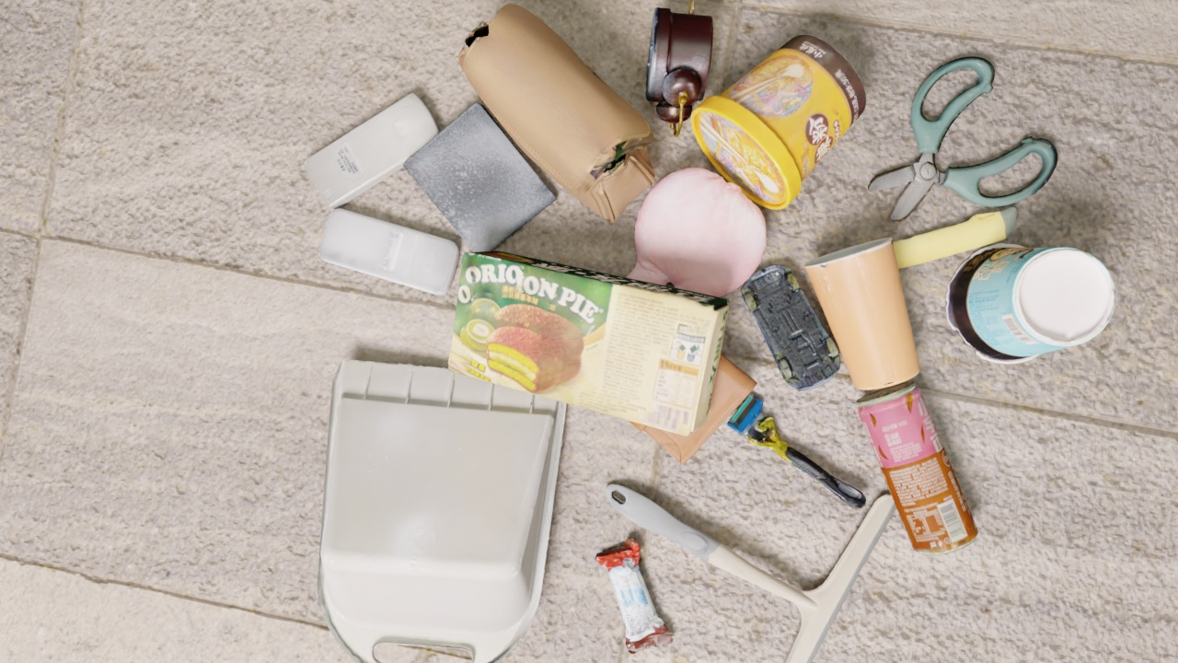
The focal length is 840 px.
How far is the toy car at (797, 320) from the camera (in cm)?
78.2
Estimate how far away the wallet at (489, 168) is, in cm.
81.5
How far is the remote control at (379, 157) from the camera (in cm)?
83.2
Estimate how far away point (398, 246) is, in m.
0.82
